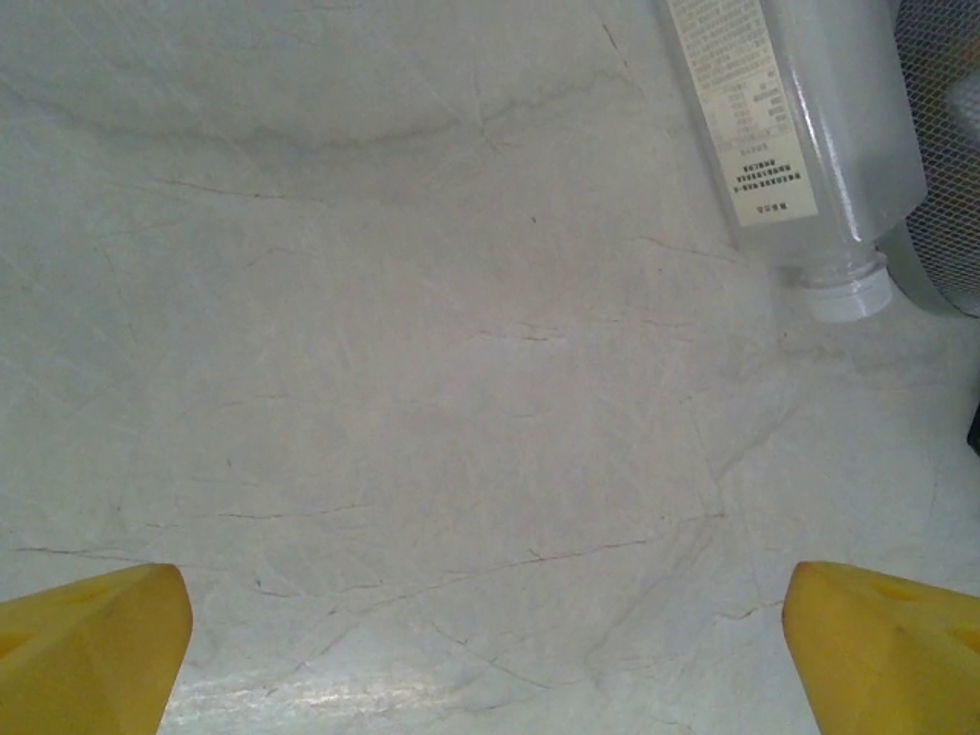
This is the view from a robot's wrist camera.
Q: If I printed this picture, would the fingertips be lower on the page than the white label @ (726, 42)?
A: yes
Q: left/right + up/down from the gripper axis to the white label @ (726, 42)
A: right: 0.085 meters, up: 0.084 meters
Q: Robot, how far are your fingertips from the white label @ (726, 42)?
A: 0.206 meters
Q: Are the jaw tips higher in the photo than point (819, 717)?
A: yes
